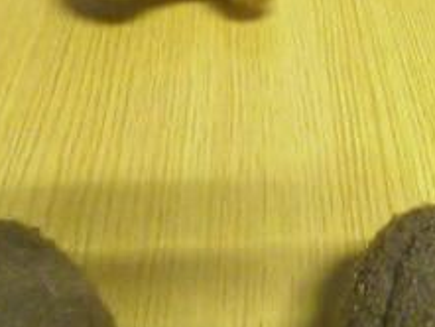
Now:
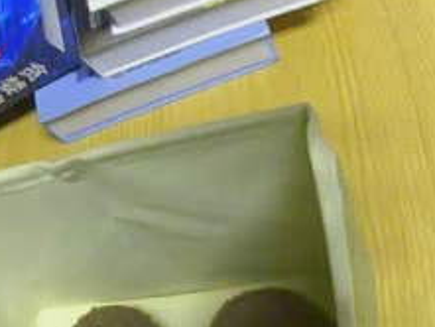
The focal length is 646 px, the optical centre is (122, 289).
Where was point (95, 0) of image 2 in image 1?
out of view
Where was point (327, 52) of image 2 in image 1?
out of view
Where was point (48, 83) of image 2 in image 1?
out of view
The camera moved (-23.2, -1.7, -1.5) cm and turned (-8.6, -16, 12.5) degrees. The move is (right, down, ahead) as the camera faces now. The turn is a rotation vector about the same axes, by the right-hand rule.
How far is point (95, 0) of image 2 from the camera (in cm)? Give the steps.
In image 1: out of view, so can't triangulate
Estimated depth: about 34.5 cm
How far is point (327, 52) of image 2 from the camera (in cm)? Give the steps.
In image 1: out of view, so can't triangulate
Estimated depth: about 38.7 cm
